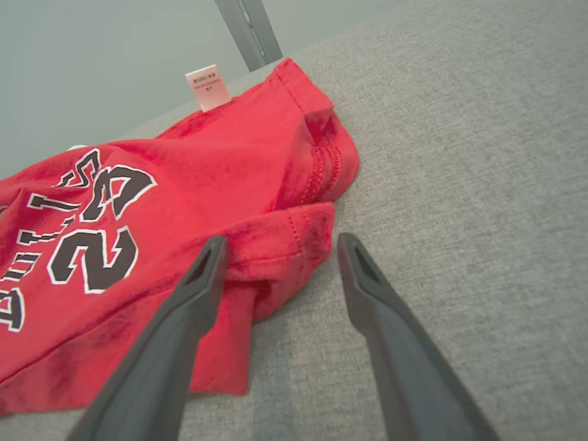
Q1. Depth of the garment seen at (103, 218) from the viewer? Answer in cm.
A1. approximately 20.9 centimeters

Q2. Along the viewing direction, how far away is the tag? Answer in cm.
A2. approximately 23.2 centimeters

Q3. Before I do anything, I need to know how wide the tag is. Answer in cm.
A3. approximately 2.5 centimeters

